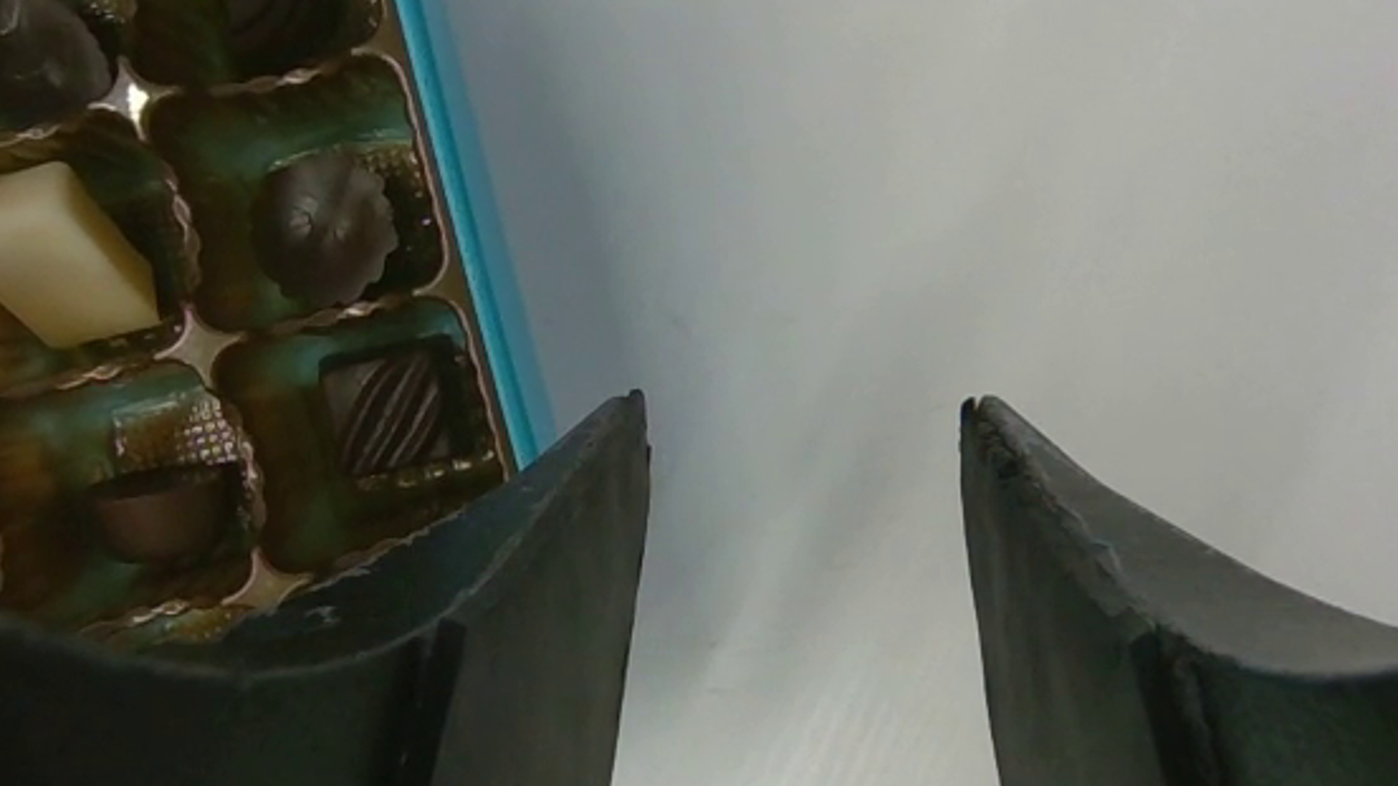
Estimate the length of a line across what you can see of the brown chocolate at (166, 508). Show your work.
Real span ≈ 1.8 cm
Endpoints: (160, 468), (174, 560)
Apparent span = √((174 - 160)² + (560 - 468)²) = 93 px
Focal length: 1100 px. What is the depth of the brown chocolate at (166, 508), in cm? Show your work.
Distance = focal length × real span / apparent span = 1100 × 1.8 / 93 = 21.3 cm
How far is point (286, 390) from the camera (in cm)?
20.1
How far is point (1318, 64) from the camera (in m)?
0.280
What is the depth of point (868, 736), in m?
0.255
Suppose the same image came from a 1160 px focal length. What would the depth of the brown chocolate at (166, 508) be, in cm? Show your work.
Distance = focal length × real span / apparent span = 1160 × 1.8 / 93 = 22.5 cm
